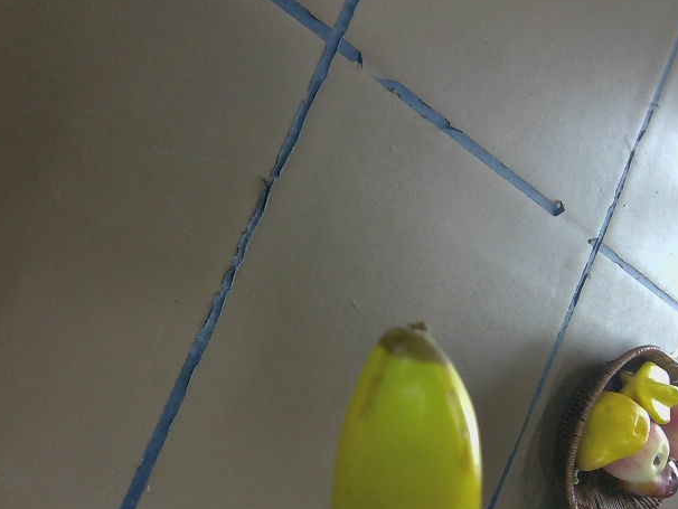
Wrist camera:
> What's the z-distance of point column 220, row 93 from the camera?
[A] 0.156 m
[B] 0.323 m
[B]
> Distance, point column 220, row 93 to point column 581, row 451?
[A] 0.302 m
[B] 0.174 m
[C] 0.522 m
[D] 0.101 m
[C]
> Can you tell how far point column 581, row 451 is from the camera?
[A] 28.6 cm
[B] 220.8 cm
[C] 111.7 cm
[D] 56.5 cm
[D]
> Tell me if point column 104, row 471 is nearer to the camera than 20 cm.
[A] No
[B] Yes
[A]
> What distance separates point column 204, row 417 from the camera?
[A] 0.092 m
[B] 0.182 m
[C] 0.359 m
[C]
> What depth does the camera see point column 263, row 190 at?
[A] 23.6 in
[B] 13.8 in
[B]
